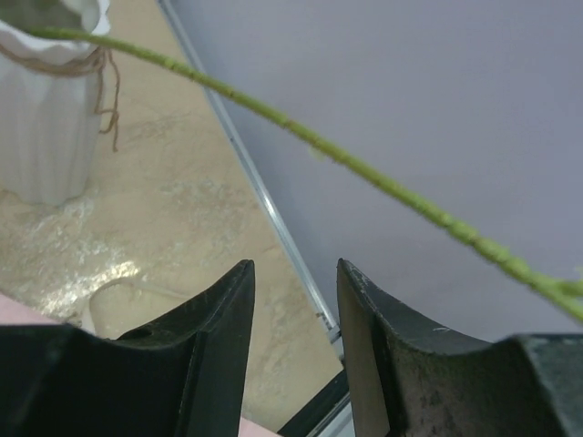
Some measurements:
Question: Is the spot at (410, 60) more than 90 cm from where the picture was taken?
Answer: no

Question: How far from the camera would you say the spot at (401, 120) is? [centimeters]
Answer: The camera is separated from the spot at (401, 120) by 38.3 cm.

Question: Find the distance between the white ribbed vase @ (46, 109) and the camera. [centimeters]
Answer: The camera is separated from the white ribbed vase @ (46, 109) by 22.4 cm.

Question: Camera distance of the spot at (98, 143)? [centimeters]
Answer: The spot at (98, 143) is at a depth of 41.4 cm.

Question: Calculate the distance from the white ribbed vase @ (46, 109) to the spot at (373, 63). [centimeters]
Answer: The distance of the white ribbed vase @ (46, 109) from the spot at (373, 63) is about 30.4 cm.

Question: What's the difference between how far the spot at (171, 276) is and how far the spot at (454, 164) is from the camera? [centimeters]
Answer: Taking the spot at (454, 164) as the reference, the spot at (171, 276) is farther away by 5.4 cm.

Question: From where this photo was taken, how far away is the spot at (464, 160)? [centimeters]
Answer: The camera sees the spot at (464, 160) at a depth of 35.3 cm.

